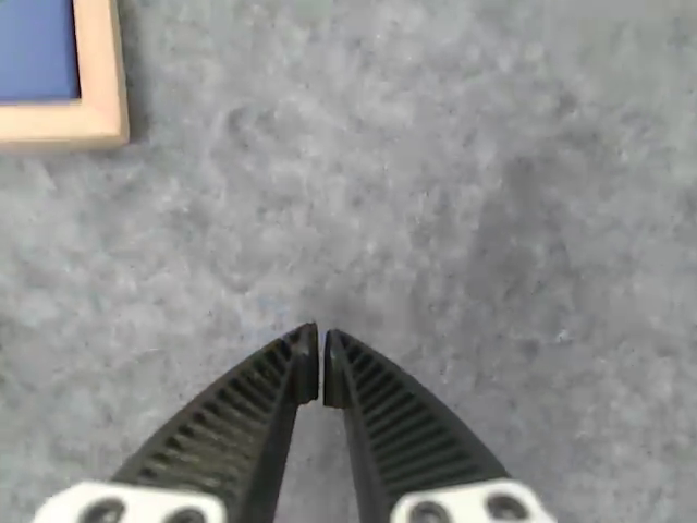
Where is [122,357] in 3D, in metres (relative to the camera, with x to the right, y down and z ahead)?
(-0.059, 0.027, 0.133)

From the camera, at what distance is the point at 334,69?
6.15 inches

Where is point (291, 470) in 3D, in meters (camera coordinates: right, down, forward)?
(-0.014, 0.058, 0.134)

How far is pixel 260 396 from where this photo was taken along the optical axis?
10.0 cm

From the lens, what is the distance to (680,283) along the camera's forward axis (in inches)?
6.47

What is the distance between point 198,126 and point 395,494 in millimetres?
114

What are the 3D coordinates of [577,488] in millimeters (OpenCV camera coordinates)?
(70, 70, 148)

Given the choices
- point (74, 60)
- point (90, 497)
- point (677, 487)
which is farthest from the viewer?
point (677, 487)

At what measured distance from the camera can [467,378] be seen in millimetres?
148

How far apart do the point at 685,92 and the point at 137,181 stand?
0.615 ft

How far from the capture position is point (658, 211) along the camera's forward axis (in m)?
0.167

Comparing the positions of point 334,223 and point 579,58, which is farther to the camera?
point 579,58

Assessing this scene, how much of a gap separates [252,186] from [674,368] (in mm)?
146

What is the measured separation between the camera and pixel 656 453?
15.4 centimetres

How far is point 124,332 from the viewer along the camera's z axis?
0.134 metres

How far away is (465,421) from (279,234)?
7.8 cm

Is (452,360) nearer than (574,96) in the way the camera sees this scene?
Yes

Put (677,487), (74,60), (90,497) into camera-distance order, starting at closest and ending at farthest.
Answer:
(90,497), (74,60), (677,487)

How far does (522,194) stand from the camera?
16.0cm

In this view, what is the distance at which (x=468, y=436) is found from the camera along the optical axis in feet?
0.296

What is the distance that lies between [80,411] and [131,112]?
0.083 m

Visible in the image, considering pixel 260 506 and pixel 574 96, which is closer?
pixel 260 506

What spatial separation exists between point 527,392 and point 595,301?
3.7 centimetres
